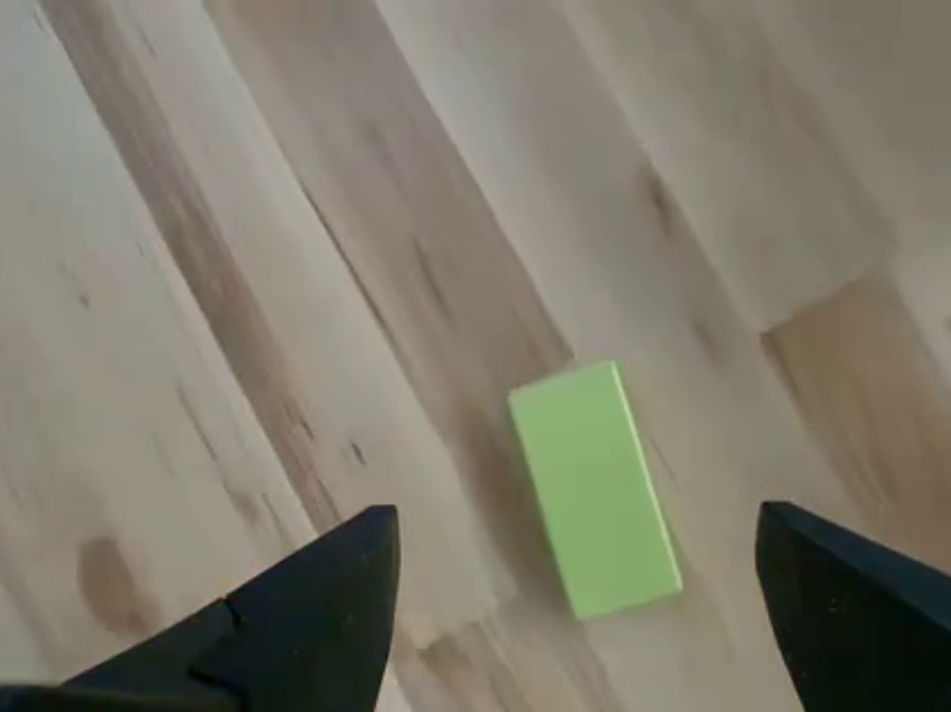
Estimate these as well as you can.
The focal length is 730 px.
Query: Test: the yellow-green bar width greater than 1 cm? True or false?
Result: true
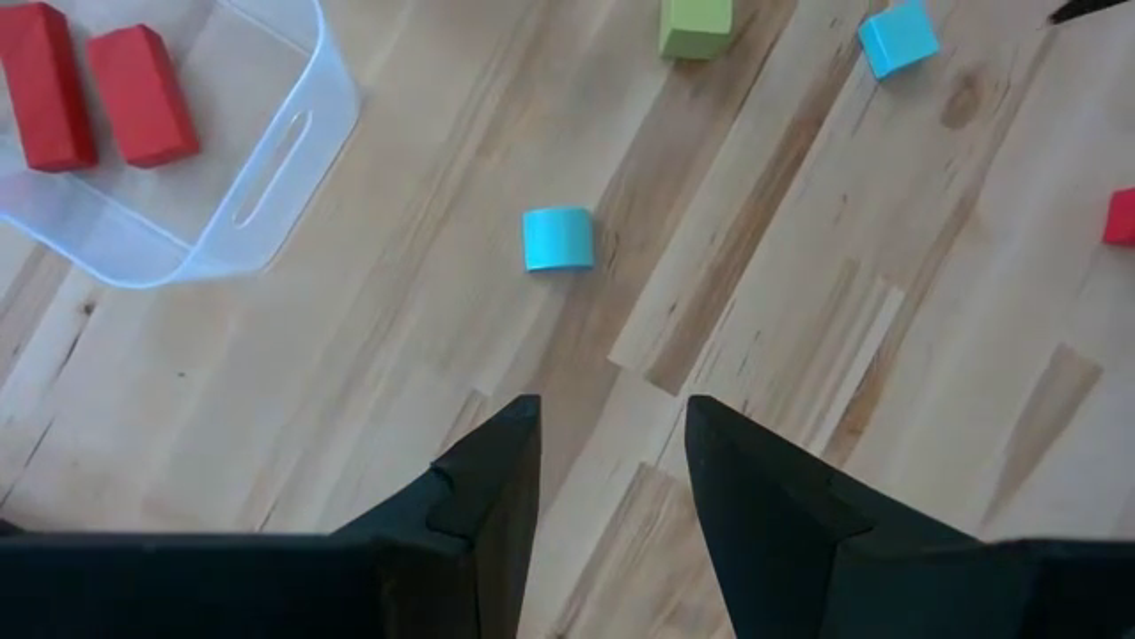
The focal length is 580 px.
Query: Test: the teal block width greater than 1.7 cm? True or false?
Result: true
